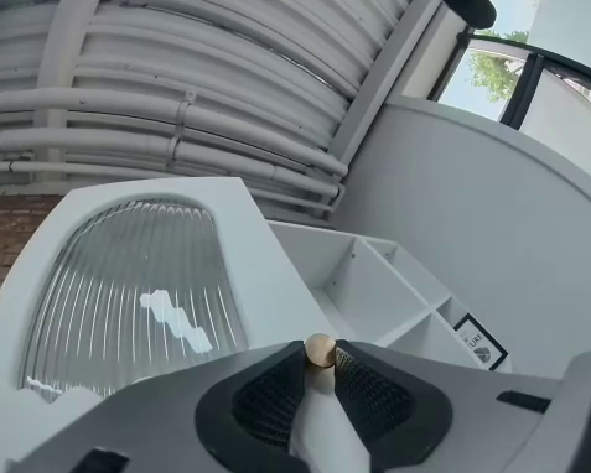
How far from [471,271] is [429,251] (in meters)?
0.25

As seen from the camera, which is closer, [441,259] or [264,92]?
[441,259]

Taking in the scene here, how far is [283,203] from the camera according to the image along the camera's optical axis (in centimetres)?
131.5

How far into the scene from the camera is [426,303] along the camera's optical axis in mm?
385

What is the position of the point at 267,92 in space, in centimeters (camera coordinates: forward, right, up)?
(105.0, -19.9, 92.5)

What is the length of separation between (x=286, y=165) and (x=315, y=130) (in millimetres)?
345

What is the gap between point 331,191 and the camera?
120.4 cm

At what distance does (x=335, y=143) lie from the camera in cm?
137.9

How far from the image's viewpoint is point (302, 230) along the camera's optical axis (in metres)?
0.46

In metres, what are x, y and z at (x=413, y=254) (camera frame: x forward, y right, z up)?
(0.941, 0.671, -0.097)

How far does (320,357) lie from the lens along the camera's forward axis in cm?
10.1

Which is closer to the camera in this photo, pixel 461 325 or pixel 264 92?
pixel 461 325

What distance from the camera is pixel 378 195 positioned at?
116.8 centimetres

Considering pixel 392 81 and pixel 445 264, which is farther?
pixel 392 81

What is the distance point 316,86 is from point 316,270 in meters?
1.29

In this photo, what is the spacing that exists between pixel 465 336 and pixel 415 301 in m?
0.30

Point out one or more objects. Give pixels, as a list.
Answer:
- door (263, 268)
- knob (319, 349)

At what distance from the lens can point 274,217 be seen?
3.933 feet
